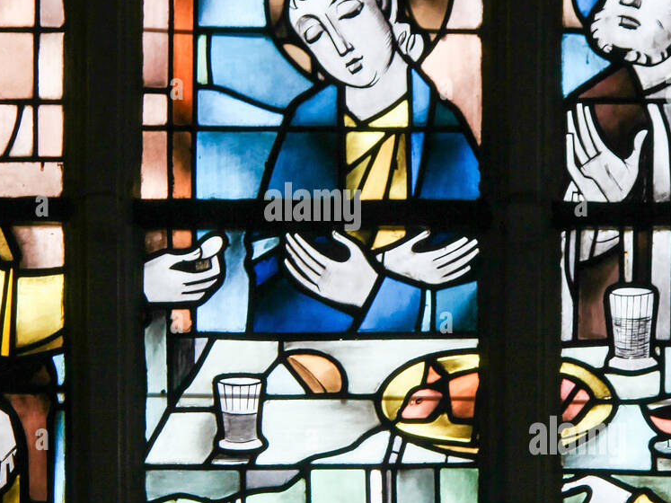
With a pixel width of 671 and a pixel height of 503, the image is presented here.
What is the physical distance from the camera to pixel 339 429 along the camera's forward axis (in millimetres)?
4224

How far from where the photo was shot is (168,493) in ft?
13.8

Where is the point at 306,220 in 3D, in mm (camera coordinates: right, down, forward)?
(-85, -92, 4296)

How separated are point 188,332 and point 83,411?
38 centimetres

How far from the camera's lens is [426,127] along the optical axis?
14.3 feet

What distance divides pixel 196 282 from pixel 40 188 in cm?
54

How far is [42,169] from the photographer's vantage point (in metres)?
4.29

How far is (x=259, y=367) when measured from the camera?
4244 mm

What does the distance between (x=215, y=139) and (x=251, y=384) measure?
0.74 metres

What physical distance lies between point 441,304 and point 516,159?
0.48m

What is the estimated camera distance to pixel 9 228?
4.27m

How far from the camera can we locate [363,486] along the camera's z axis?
4198mm

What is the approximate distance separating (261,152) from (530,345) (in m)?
0.98

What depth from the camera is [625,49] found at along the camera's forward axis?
14.4 feet

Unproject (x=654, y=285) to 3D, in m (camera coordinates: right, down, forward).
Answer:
(0.94, 0.10, 4.29)

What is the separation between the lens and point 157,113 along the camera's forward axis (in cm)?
433

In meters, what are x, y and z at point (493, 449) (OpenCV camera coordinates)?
(0.46, 0.57, 4.19)

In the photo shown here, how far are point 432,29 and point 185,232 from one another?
0.97 meters
